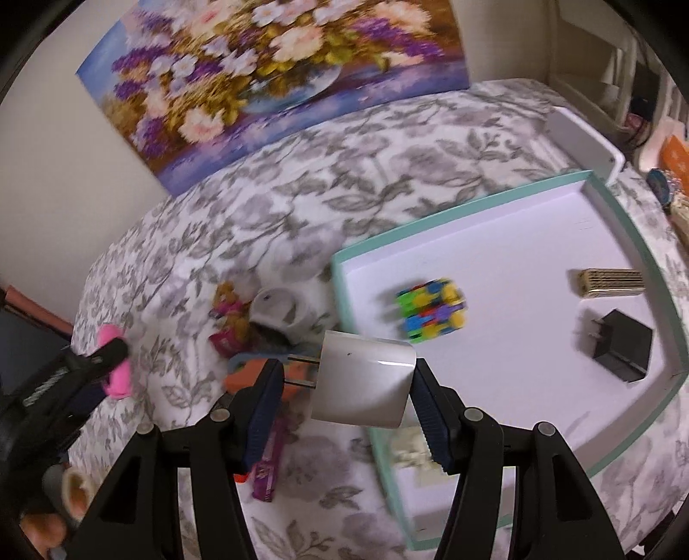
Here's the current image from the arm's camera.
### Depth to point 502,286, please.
Estimated at 182 mm.

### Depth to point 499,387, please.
Estimated at 156 mm.

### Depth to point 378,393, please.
Estimated at 109 mm.

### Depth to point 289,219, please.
Estimated at 283 mm.

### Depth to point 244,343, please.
Estimated at 216 mm.

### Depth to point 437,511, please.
Estimated at 134 mm.

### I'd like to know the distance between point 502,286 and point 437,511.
Roughly 178 mm.

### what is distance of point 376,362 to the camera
Approximately 108 mm.

